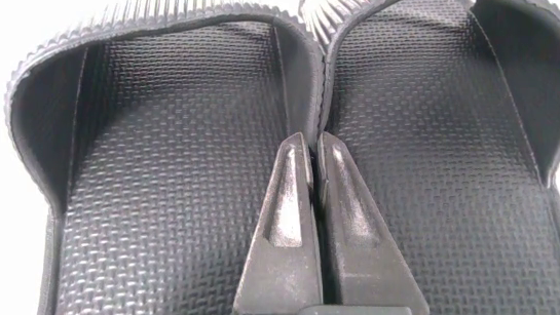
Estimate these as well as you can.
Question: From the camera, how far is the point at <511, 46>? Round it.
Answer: 0.24 meters

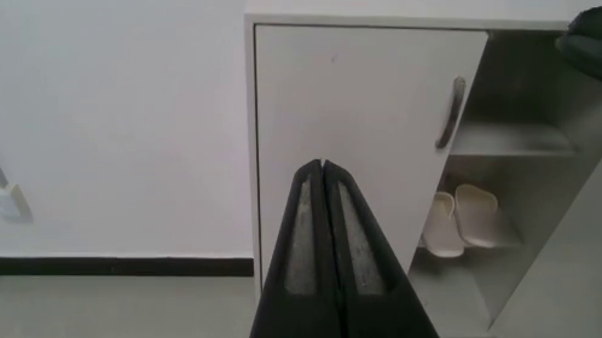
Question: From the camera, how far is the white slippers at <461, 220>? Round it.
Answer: 0.73 meters

